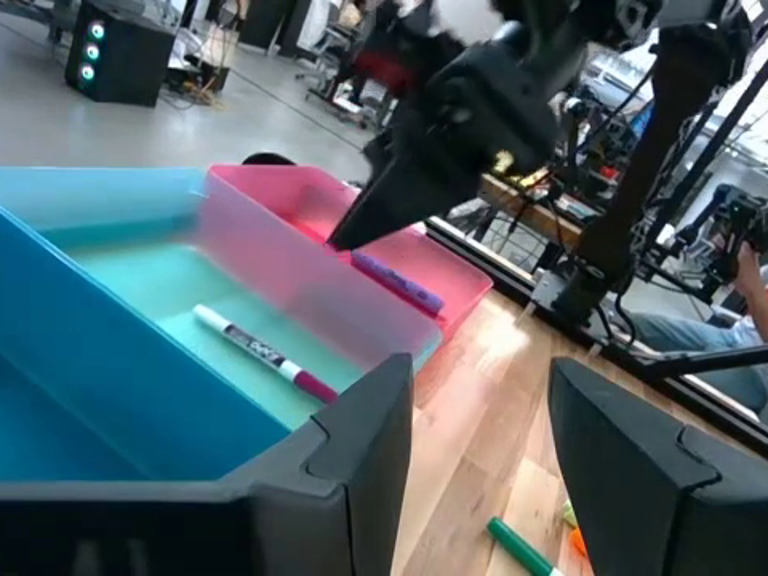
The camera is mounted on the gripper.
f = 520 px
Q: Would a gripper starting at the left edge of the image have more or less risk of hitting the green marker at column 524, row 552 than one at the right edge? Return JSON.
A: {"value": "less"}
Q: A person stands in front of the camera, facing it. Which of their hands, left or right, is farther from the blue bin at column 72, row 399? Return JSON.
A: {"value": "left"}
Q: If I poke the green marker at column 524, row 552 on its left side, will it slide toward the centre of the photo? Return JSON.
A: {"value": "no"}
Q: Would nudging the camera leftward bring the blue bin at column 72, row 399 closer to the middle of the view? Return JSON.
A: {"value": "yes"}
